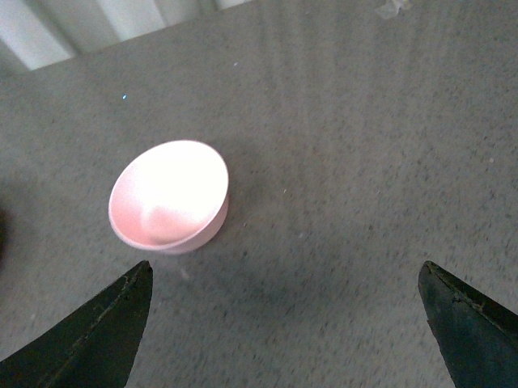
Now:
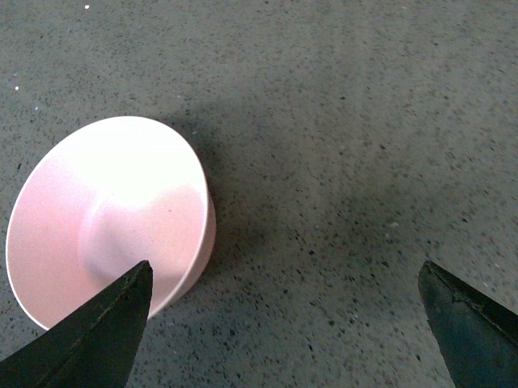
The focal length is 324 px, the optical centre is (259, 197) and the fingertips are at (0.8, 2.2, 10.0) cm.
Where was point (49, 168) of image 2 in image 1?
[131, 173]
